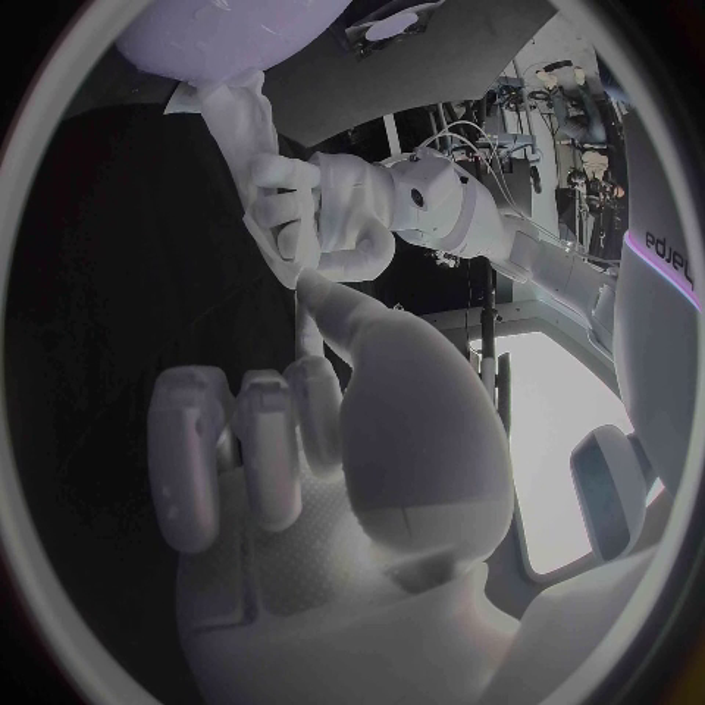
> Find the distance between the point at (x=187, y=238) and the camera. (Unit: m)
approximately 0.432 m
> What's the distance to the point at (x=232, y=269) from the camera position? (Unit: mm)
approximately 595 mm
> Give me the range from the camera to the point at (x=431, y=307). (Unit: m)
approximately 2.694 m
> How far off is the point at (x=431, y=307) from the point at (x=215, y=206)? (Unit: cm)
approximately 274.9 cm
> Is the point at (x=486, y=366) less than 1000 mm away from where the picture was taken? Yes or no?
yes
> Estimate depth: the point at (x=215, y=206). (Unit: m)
approximately 0.511 m
